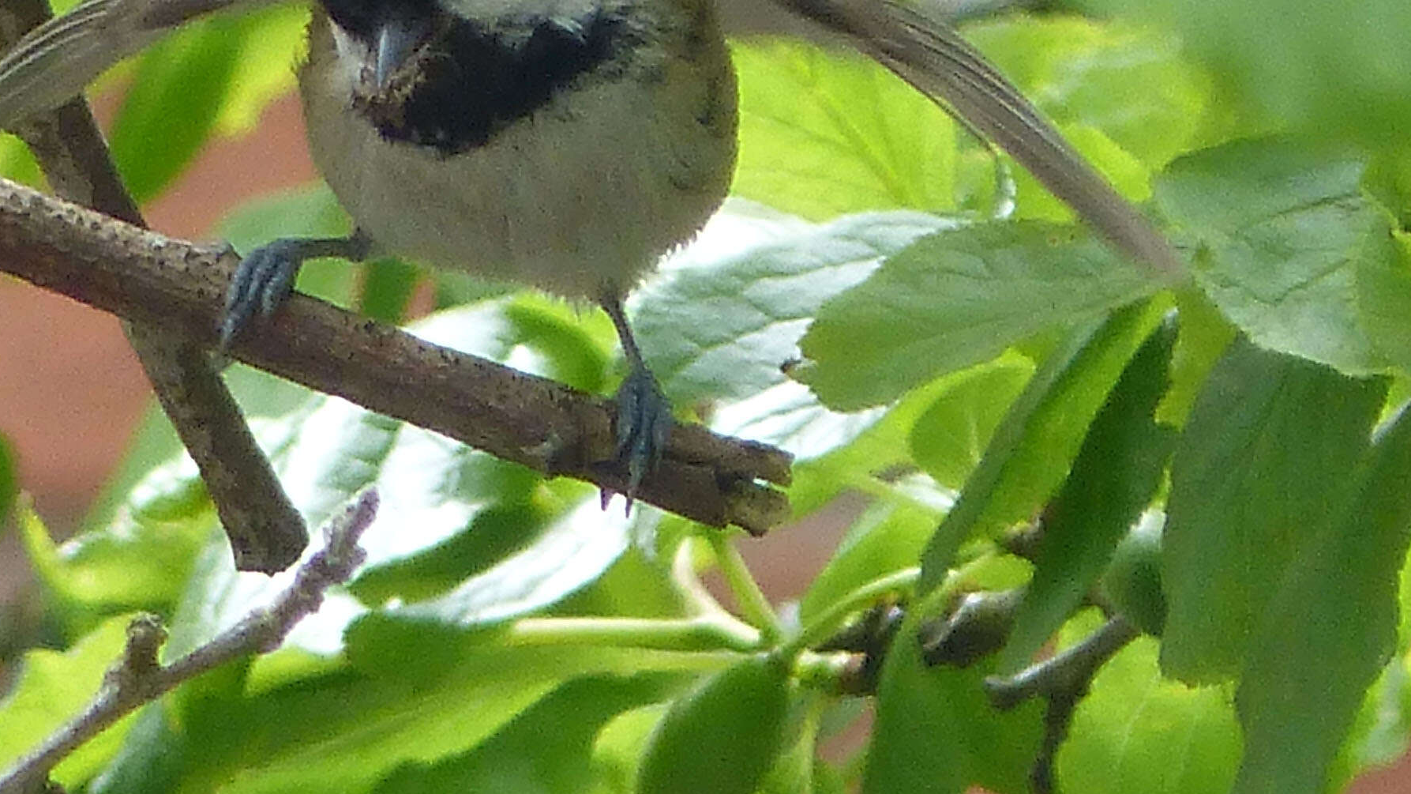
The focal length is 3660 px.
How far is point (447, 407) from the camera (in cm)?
25.9
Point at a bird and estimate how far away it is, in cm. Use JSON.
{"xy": [532, 62], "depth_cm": 35.7}
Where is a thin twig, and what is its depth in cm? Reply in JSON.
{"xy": [99, 186], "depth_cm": 30.1}
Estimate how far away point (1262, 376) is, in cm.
23.4
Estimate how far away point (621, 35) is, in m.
0.355
